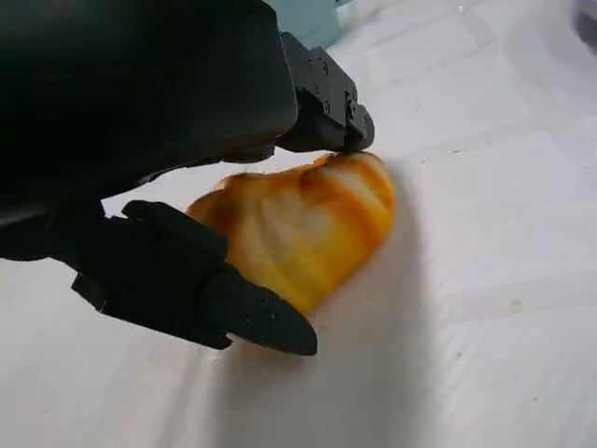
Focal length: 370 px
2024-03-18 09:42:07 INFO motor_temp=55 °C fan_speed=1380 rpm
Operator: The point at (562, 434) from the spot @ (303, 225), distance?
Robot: 0.101 m
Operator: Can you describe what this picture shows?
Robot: A black robotic gripper has its fingers around a yellow, orange and white object on a white surface, with part of a teal object at the top edge.
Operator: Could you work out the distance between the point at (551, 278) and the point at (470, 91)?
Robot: 0.143 m
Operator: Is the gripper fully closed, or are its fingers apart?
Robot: Open, with its fingers apart
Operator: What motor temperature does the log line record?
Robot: 55 °C
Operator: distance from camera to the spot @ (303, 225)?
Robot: 0.144 m
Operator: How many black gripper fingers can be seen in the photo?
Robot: Two
